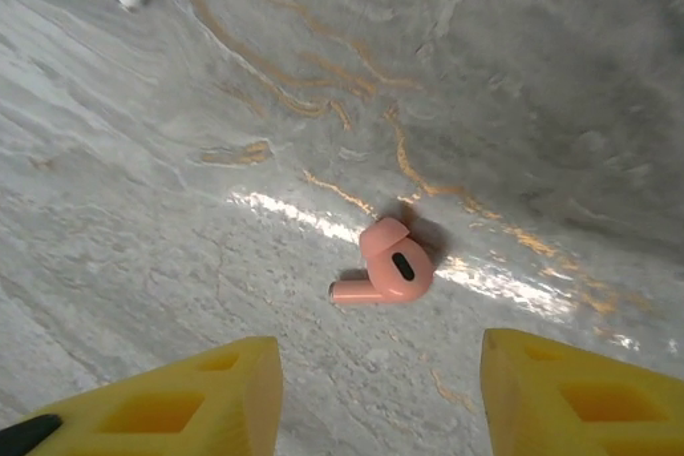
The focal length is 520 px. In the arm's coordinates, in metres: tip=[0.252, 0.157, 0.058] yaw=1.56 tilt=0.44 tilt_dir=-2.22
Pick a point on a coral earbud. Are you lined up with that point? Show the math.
Coral earbud: pixel (387, 269)
Spot straight below the gripper: (428, 285)
Error right in the image ≈ -0.010 m
Error up in the image ≈ 0.003 m
Image right, in the arm's axes = (cos(yaw), sin(yaw)) = (cos(1.56), sin(1.56)) = (0.011, 1.000)
Image up, in the arm's axes = (-sin(yaw), cos(yaw)) = (-1.000, 0.011)
Move = error right × image right + error up × image up = -0.010 × (0.011, 1.000) + 0.003 × (-1.000, 0.011) = (-0.003, -0.010) m
New position = tip + move = (0.252, 0.157) + (-0.003, -0.010) = (0.249, 0.147) m
Distance to move = √((-0.003)² + (-0.010)²) = 0.010 m
Lined up (within 0.02 m)? 0.010 < 0.02, so yes
